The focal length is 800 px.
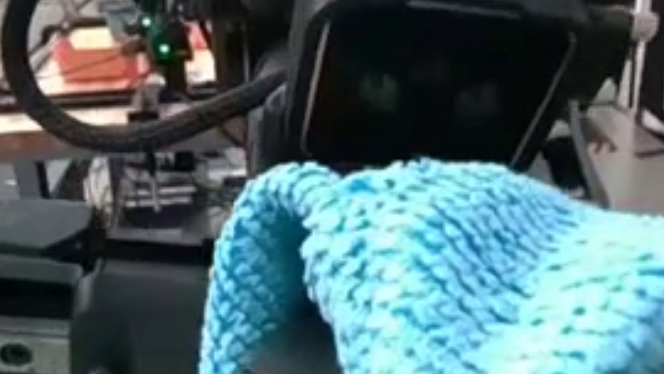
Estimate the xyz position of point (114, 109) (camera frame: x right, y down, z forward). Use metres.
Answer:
(-0.476, -0.169, 1.716)

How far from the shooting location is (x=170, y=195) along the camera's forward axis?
2.77 m

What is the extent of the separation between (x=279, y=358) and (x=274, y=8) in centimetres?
13.6

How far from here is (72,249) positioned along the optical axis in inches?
6.09

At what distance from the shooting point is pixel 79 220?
0.16 metres

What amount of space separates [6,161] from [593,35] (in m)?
1.63

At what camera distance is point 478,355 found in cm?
7.0

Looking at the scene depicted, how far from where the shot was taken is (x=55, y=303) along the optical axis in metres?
0.16

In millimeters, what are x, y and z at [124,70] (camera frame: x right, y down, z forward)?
(-500, -281, 1889)

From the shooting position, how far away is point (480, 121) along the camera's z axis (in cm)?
15.4

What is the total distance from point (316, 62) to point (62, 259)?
62 millimetres

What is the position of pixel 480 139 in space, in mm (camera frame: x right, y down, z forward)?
(29, -9, 157)

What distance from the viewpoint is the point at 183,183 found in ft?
9.21

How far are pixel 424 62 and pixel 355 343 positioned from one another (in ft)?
0.26

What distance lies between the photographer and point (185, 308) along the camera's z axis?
142 mm

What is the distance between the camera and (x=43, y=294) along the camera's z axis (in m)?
0.16
